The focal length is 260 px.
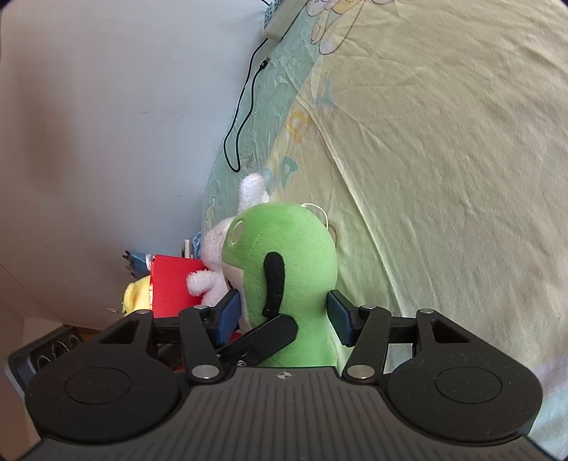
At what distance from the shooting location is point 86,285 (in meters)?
1.243

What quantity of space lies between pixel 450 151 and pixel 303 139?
169mm

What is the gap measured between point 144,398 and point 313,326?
0.097m

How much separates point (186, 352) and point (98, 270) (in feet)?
4.696

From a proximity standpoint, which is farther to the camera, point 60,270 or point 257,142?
point 60,270

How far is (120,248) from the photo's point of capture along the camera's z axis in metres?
0.993

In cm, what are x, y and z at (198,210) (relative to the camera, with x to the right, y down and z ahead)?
(-30.4, -7.1, 88.5)

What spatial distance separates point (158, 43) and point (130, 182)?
1.481ft

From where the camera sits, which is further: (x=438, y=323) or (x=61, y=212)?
(x=61, y=212)

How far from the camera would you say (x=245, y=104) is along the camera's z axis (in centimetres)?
50.0

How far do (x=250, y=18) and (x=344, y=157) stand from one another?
0.440 m

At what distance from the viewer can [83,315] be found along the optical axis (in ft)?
5.668

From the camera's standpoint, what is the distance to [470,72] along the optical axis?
97 millimetres

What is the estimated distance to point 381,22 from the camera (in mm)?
158

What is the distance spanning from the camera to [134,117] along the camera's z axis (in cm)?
53.9

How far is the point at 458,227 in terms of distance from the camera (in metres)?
0.108

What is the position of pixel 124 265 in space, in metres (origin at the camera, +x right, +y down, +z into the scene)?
(-0.794, 0.171, 1.115)

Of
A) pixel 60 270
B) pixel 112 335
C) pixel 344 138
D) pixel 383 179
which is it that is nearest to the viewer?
pixel 112 335

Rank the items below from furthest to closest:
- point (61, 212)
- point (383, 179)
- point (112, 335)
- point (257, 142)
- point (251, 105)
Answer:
point (61, 212) > point (251, 105) > point (257, 142) > point (383, 179) > point (112, 335)

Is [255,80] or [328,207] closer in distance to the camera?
[328,207]

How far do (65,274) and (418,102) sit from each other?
169.3 cm

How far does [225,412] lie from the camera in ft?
0.145

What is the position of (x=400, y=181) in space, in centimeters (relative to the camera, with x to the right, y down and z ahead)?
(6.8, -2.9, 14.5)
